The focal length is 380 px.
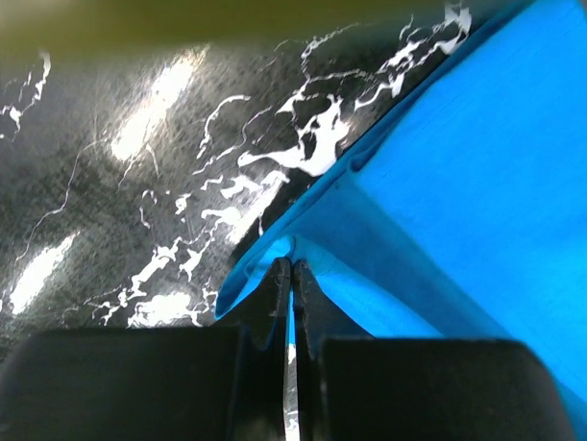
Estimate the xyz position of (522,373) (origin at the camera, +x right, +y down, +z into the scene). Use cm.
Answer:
(2.0, 1.3, 3.2)

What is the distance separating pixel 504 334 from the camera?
9.33 inches

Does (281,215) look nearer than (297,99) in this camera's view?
No

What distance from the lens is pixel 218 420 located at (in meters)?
0.03

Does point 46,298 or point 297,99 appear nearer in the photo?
point 297,99

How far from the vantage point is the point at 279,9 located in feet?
0.52

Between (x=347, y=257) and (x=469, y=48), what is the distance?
118 mm

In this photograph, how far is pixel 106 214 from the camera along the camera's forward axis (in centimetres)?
20.6

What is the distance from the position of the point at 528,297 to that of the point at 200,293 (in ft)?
0.66

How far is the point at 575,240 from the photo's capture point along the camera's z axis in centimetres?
20.4

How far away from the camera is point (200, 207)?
203 millimetres

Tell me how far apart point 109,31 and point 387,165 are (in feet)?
0.46

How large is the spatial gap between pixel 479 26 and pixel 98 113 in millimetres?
179

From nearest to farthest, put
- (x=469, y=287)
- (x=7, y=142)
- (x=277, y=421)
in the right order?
(x=277, y=421), (x=7, y=142), (x=469, y=287)

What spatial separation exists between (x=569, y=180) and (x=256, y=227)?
16.5 centimetres

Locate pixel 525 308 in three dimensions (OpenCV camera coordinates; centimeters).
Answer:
(14.4, 5.5, 22.8)

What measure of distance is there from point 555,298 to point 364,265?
0.12 m

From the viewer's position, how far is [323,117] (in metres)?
0.18

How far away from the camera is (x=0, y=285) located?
232 millimetres

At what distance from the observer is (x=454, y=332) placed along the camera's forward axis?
0.23 m

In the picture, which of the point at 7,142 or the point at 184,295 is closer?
the point at 7,142

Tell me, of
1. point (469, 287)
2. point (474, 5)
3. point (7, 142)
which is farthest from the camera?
point (469, 287)

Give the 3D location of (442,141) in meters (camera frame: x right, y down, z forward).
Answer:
(0.072, -0.038, 0.179)
